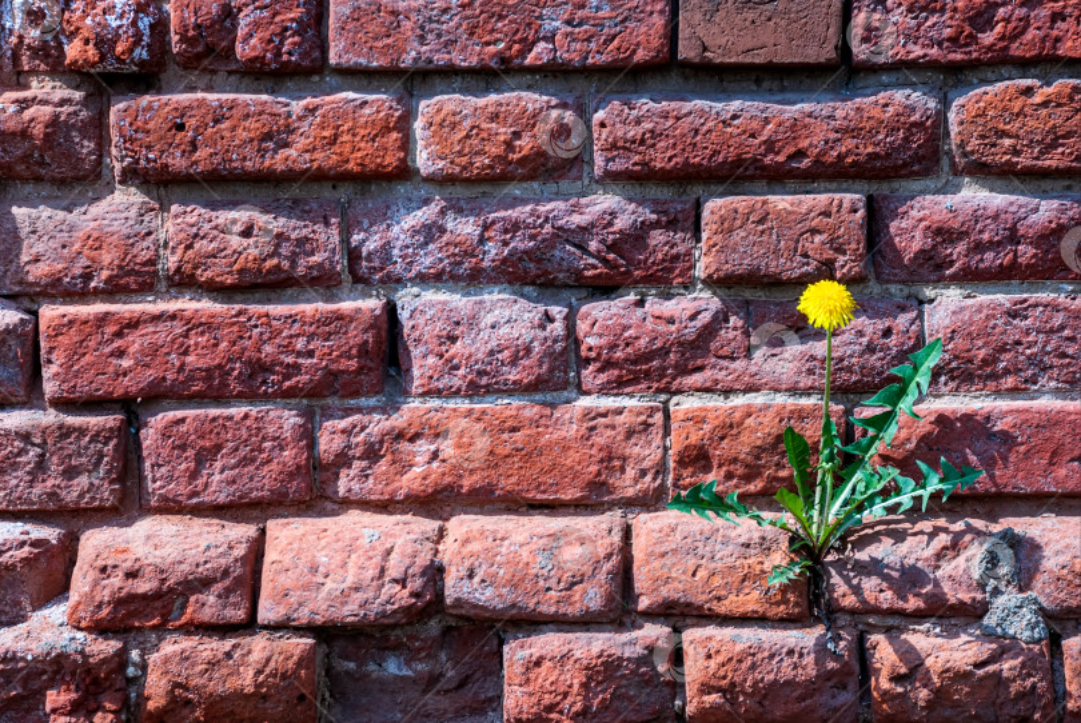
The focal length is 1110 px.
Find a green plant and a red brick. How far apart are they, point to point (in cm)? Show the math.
Green plant: pixel (840, 466), depth ≈ 80.4 cm
Red brick: pixel (493, 452), depth ≈ 80.7 cm
Difference across the image ≈ 25.1 cm
Depth difference = 80.7 - 80.4 = 0.3 cm
Distance = sqrt(difference across the image^2 + depth difference^2) = sqrt(25.1^2 + 0.3^2) = 25.1 cm
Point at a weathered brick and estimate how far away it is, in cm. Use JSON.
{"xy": [211, 350], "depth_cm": 80.7}
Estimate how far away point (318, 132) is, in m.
0.81
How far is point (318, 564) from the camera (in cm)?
79.5
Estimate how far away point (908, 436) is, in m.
0.80
